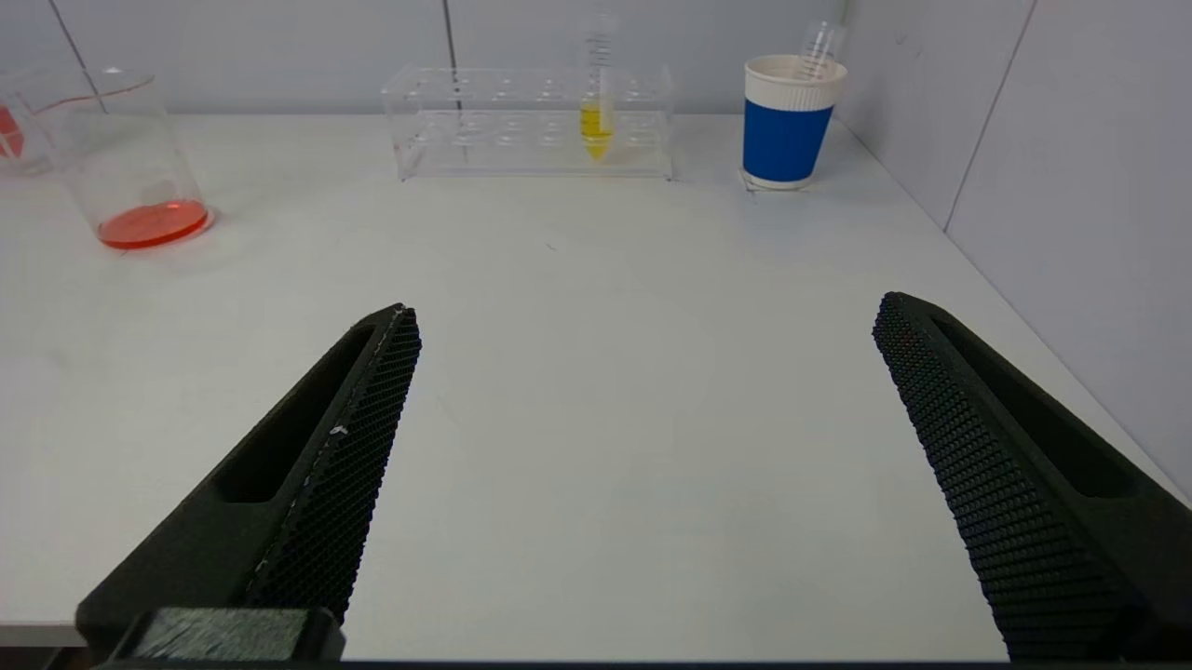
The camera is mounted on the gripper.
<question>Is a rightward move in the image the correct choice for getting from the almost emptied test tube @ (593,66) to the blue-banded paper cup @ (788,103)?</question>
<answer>yes</answer>
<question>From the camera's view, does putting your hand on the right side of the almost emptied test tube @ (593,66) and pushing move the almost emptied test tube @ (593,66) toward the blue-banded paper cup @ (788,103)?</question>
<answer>no</answer>
